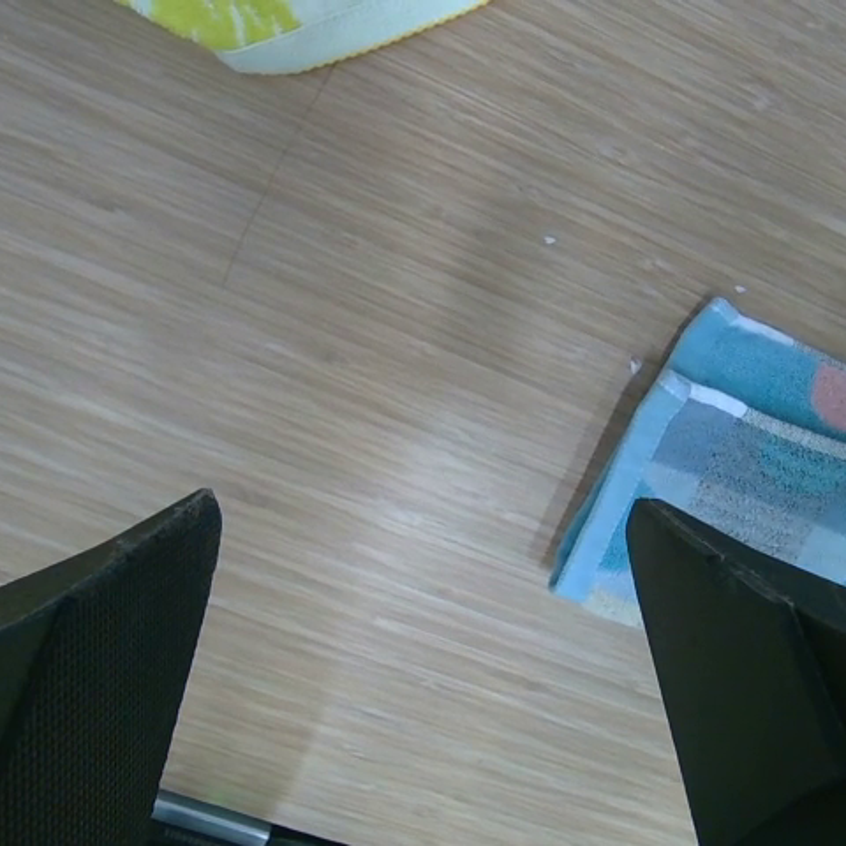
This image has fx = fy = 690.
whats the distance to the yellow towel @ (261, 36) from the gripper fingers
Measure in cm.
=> 19.3
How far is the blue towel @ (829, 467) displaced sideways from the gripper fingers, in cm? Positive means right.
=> +17.0
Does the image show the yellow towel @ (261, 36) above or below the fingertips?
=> above
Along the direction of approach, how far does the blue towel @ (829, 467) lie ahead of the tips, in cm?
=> 9.3
